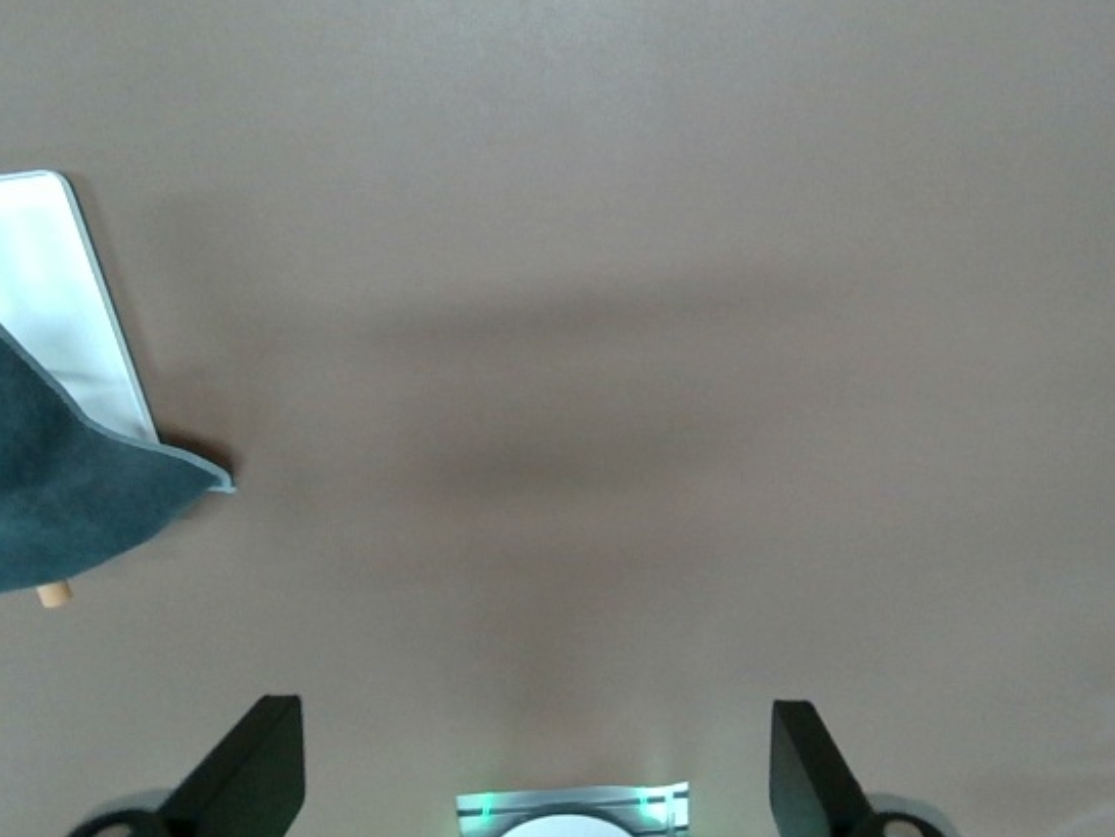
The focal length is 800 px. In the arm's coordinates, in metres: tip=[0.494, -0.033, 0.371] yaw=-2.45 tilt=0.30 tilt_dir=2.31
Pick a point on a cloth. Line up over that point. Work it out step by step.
Cloth: pixel (23, 479)
Spot straight below the gripper: (564, 292)
Offset right in the image ≈ -0.299 m
Offset up in the image ≈ -0.069 m
Image right, in the arm's axes = (cos(yaw), sin(yaw)) = (cos(-2.45), sin(-2.45)) = (-0.770, -0.638)
Image up, in the arm's axes = (-sin(yaw), cos(yaw)) = (0.638, -0.770)
Move = offset right * image right + offset up * image up = -0.299 * (-0.770, -0.638) + (-0.069) * (0.638, -0.770) = (0.186, 0.244) m
Goal = tip + move = (0.494, -0.033) + (0.186, 0.244) = (0.680, 0.211) m
Distance to move = sqrt(0.186^2 + 0.244^2) = 0.307 m
Already lined up (within 0.02 m)? 0.307 >= 0.02, so no
